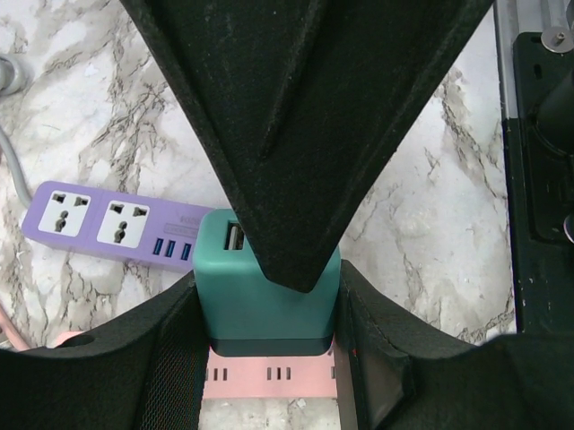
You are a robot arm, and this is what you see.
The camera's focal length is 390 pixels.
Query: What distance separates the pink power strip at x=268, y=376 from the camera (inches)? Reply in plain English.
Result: Looking through the camera, the pink power strip at x=268, y=376 is about 10.0 in away.
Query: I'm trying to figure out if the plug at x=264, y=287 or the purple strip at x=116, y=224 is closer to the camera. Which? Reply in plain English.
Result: Comparing the plug at x=264, y=287 and the purple strip at x=116, y=224, the smaller distance from the camera belongs to the plug.
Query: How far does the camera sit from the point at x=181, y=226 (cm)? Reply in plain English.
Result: From where the picture was taken, the point at x=181, y=226 is about 29.0 cm away.
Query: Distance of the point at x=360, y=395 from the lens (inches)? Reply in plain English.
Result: Along the camera's viewing axis, the point at x=360, y=395 is 3.4 in out.
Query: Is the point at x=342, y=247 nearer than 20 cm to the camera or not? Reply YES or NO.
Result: NO
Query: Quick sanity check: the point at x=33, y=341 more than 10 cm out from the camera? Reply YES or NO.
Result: YES
